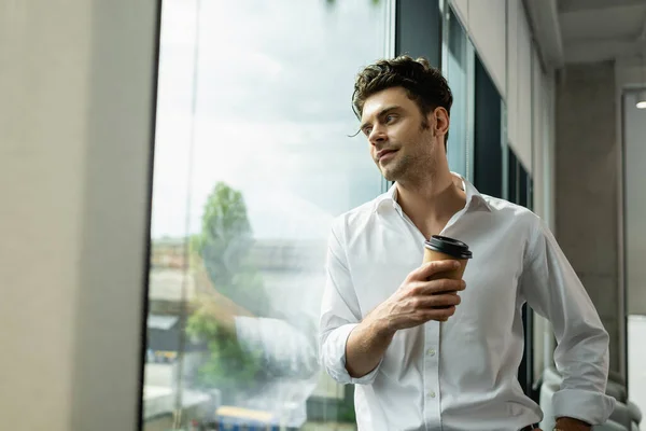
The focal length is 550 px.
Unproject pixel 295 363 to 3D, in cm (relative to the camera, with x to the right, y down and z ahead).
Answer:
(-8, 41, 154)

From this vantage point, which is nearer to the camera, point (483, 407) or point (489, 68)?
point (483, 407)

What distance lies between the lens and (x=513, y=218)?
139cm

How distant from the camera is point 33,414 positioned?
2.22 feet

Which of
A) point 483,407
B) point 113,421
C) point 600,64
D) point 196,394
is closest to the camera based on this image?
point 113,421

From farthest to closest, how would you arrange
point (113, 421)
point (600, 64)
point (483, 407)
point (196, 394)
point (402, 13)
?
point (600, 64) > point (402, 13) > point (483, 407) > point (196, 394) > point (113, 421)

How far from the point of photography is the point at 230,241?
122cm

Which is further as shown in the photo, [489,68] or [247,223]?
[489,68]

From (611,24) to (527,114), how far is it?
0.63 metres

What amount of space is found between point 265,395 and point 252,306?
237 mm

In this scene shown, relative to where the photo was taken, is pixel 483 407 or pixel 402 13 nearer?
pixel 483 407

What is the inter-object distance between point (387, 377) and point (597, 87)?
211 cm

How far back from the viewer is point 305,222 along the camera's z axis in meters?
1.62

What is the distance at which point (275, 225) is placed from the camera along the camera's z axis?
1442 millimetres

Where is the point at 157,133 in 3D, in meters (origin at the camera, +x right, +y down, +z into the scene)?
(-0.27, -0.14, 0.92)

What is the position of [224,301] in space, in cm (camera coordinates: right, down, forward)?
(-21, 18, 117)

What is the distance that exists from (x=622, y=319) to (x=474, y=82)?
1.39m

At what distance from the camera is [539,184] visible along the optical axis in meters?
2.95

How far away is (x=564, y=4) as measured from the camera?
2869 millimetres

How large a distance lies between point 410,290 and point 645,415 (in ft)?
6.96

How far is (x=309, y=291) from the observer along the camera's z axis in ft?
5.43

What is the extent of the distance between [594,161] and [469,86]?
725mm

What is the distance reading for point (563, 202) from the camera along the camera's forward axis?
2.76 m
